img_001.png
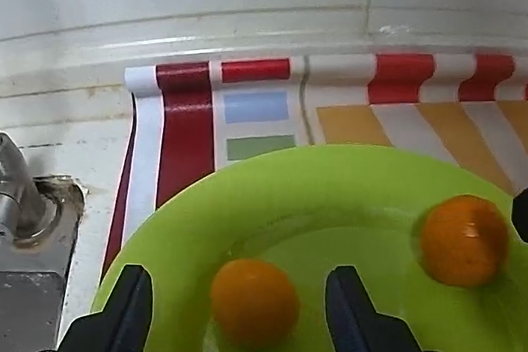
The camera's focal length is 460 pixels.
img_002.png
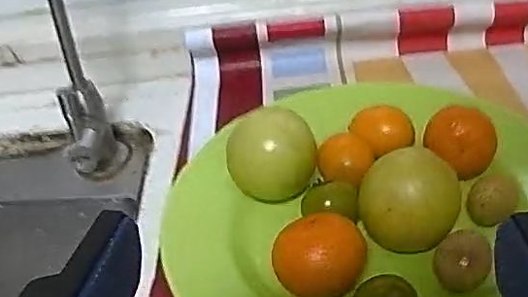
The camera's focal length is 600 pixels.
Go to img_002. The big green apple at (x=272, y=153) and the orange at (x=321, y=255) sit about 0.070 meters from each other.
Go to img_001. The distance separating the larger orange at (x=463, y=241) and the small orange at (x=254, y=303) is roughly 0.089 meters.
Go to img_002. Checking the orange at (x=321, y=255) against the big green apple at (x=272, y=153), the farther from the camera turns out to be the big green apple.
